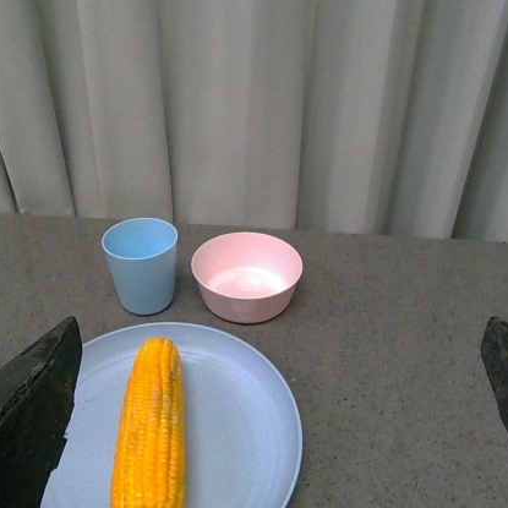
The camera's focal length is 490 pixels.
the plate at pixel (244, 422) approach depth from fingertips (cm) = 18.2
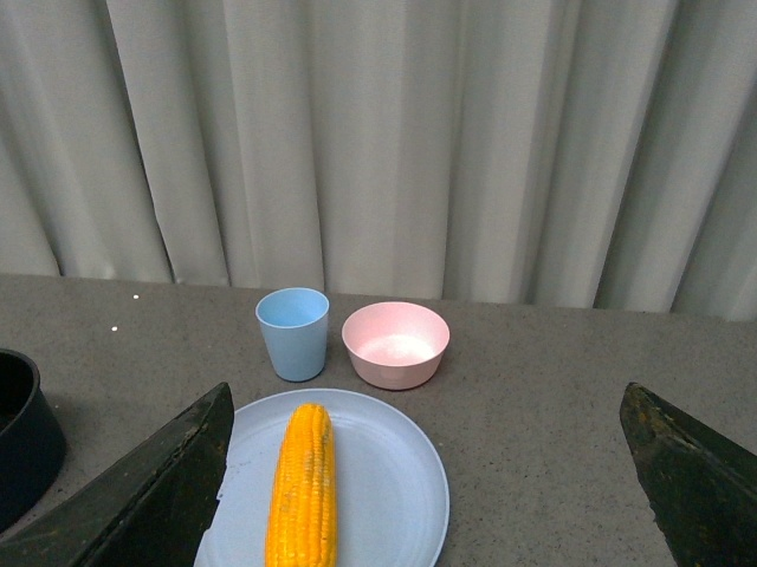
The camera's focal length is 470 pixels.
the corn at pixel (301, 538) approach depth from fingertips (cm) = 10.4
